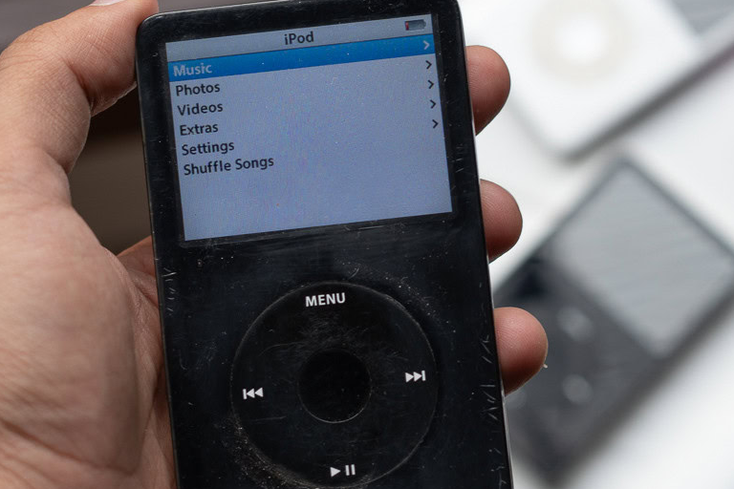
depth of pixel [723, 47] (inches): 16.3
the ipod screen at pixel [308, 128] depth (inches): 12.5
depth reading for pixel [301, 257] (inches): 12.4
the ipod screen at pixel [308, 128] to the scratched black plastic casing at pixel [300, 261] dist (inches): 1.1
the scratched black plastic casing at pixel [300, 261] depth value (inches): 12.4
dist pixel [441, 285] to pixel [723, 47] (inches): 5.6
